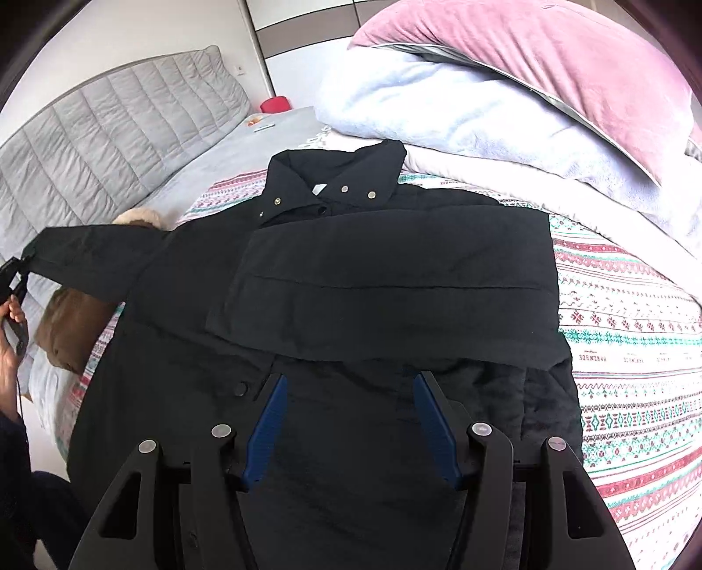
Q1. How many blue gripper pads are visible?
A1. There are two blue gripper pads.

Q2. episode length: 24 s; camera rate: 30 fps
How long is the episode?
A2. The episode is 24 s long.

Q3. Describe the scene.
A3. A black garment with a snap-button collar is laid out, partly folded, on a bed with a patterned sheet. Bedding is piled at the upper right, and a grey quilted panel stands at the upper left. Black gripper jaws with blue pads reach in from the bottom, and a person's hand holds another black device at the left edge.

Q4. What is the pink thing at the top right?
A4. It is a soft pink pillow or cushion.

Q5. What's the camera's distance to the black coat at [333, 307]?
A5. 25.9 centimetres

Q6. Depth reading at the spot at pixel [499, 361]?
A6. 19.8 centimetres

